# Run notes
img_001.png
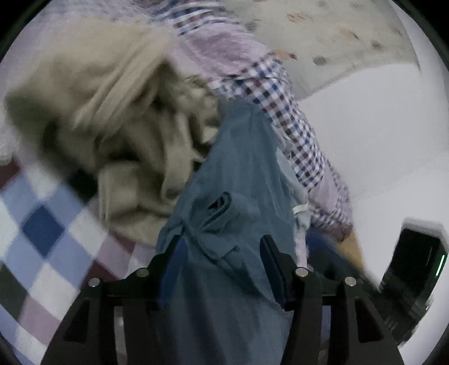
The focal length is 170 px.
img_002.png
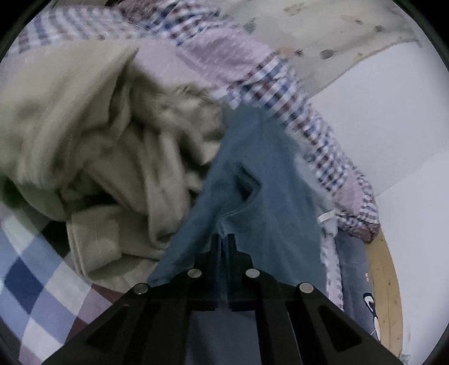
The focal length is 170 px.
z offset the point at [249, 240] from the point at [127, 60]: 9.2 centimetres
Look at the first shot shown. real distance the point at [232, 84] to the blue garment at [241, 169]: 48.2 centimetres
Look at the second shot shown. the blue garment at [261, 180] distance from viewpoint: 19.5 centimetres
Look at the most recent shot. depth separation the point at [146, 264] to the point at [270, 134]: 12.6 centimetres
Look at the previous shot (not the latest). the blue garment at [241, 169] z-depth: 21.8 centimetres
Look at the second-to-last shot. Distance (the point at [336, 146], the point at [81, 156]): 145.8 centimetres
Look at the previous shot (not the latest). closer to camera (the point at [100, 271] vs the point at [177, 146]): The point at [100, 271]
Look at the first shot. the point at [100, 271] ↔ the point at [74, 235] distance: 2.6 centimetres
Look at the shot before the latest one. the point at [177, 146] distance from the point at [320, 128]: 125.0 centimetres
